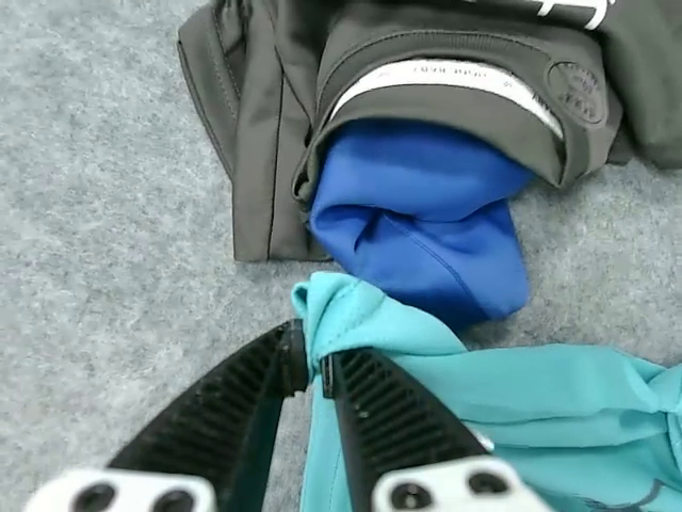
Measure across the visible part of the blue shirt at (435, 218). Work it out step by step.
True size ≈ 9.5 cm
Endpoints: (325, 157), (523, 266)
Size in the image = √((523 − 325)² + (266 − 157)²) = 226 px
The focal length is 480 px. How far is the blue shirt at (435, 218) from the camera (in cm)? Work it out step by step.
Distance = focal length × true size ÷ size in the image = 480 × 9.5 ÷ 226 = 20.2 cm
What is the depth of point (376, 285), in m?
0.186
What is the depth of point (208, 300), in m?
0.205
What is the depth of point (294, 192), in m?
0.183
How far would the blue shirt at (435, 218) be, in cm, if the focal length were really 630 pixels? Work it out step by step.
Distance = focal length × true size ÷ size in the image = 630 × 9.5 ÷ 226 = 26.5 cm
